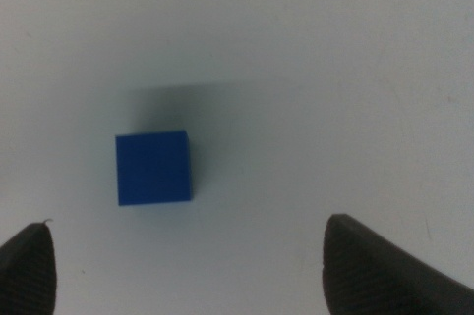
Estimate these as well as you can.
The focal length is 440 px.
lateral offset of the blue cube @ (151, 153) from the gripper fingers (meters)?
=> Maybe 0.02 meters to the left.
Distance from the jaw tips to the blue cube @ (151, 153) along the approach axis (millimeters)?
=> Around 172 millimeters forward.
